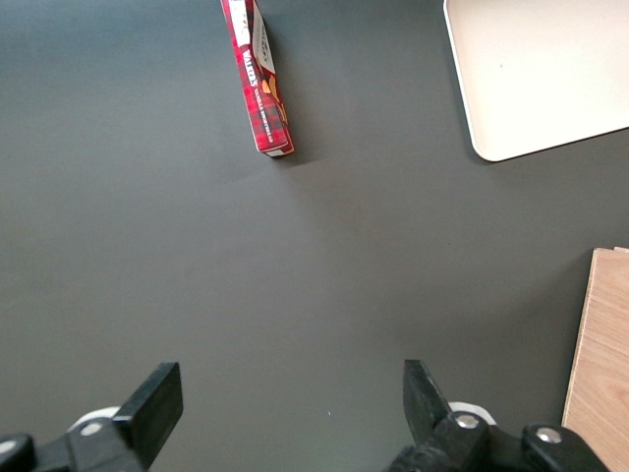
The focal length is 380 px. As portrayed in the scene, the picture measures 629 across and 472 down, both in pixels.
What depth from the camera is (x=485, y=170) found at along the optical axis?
0.578 m

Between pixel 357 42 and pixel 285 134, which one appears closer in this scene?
pixel 285 134

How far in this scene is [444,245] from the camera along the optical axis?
59.0 cm

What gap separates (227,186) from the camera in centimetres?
59.2

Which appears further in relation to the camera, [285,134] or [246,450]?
[246,450]

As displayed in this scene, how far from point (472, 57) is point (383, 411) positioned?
22.28 inches

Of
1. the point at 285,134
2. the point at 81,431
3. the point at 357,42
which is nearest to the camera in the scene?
the point at 81,431

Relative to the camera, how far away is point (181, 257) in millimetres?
604

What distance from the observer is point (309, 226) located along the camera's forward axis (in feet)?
1.948

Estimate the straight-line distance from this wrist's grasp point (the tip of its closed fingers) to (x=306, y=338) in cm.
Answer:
45.9

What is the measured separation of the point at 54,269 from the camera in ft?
2.010

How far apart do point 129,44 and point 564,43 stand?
651 millimetres

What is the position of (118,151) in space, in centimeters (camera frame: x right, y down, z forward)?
(-31.1, -13.9, 59.2)

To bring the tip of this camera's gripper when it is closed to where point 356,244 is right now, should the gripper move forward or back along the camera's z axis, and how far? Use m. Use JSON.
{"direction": "forward", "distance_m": 0.431}

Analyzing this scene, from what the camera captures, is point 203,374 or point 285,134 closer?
point 285,134

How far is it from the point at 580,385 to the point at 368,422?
0.330 m

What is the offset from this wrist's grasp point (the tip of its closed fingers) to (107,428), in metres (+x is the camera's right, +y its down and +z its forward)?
(-0.045, -0.001, -0.060)

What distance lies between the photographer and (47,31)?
1.897ft

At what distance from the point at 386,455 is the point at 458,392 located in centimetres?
15.8

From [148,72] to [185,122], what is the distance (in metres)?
0.093

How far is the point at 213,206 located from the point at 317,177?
16.8cm

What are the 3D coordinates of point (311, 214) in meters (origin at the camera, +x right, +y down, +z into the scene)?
(-0.010, -0.041, 0.592)

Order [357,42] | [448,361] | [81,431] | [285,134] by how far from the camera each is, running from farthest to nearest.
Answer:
[448,361], [357,42], [285,134], [81,431]

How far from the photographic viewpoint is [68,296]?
61.6 centimetres

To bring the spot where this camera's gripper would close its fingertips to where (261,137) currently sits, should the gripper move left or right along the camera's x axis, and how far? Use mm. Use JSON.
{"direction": "left", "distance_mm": 56}

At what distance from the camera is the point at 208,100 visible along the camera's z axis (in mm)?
581

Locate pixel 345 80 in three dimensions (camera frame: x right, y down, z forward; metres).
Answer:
(0.042, -0.242, 0.572)
